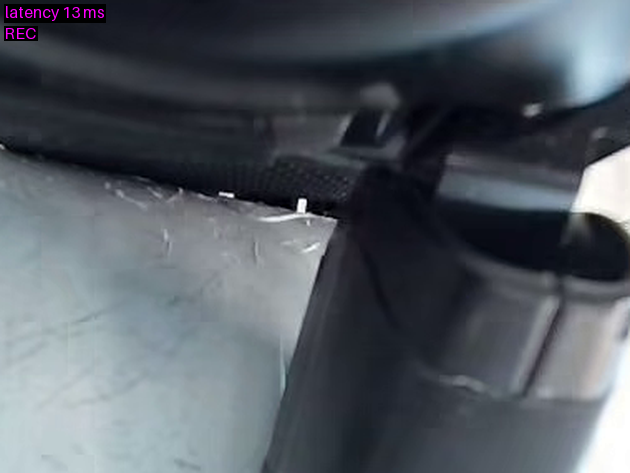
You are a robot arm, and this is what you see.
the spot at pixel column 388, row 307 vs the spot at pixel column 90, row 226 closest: spot at pixel column 388, row 307
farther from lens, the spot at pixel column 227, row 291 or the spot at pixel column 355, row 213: spot at pixel column 227, row 291
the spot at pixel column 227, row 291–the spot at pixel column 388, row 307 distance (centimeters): 4
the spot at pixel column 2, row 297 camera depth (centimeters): 7
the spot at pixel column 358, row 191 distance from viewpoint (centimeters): 6
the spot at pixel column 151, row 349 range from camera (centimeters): 8
